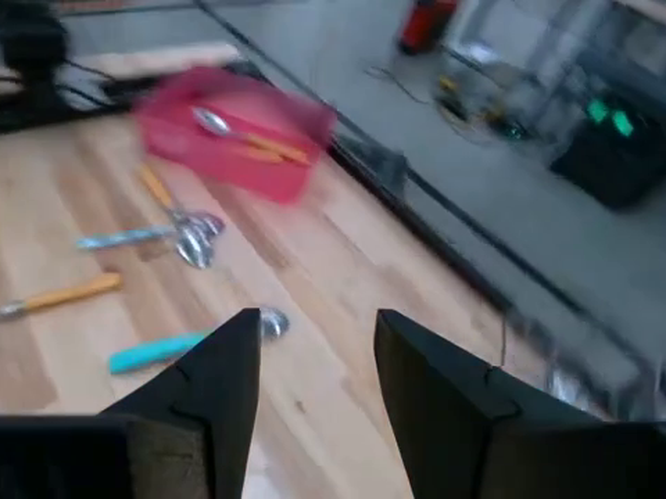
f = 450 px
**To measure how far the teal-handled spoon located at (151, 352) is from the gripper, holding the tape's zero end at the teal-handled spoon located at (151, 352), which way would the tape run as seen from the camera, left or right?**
Right.

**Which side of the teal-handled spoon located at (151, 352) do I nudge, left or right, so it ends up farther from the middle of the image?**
Right.

